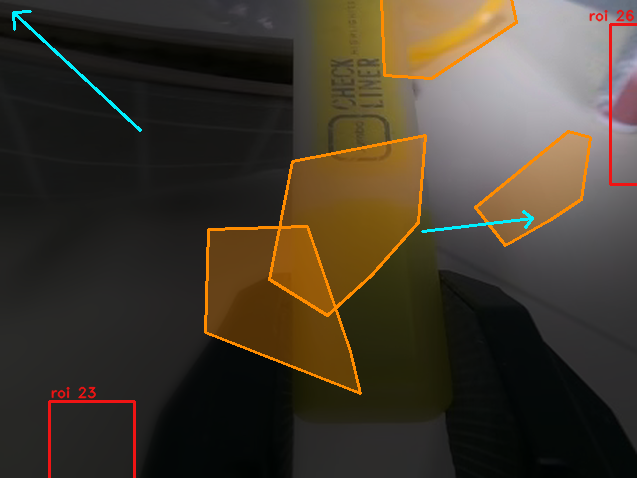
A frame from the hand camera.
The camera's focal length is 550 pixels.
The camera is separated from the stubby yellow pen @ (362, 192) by 10 centimeters.
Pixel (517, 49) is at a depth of 44 centimeters.
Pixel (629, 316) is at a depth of 26 centimeters.
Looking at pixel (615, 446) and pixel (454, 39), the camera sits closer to pixel (615, 446).
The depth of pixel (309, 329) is 9 centimeters.
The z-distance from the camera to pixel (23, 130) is 17 centimeters.
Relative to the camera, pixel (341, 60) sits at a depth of 12 centimeters.
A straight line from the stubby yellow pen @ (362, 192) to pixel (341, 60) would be 4 centimeters long.
